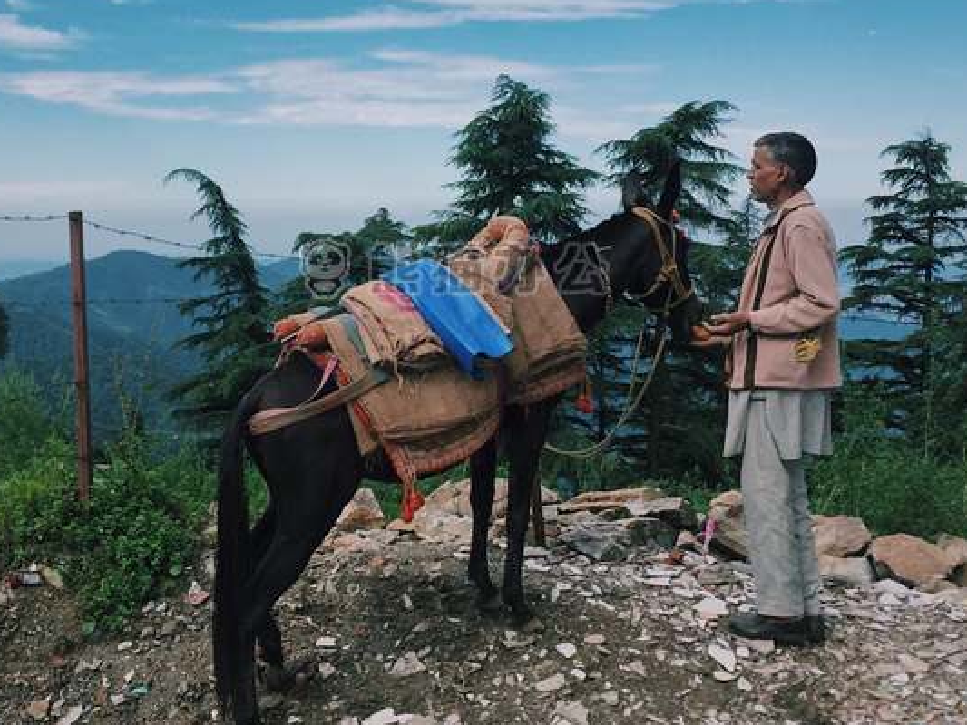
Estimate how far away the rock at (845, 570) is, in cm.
514.1
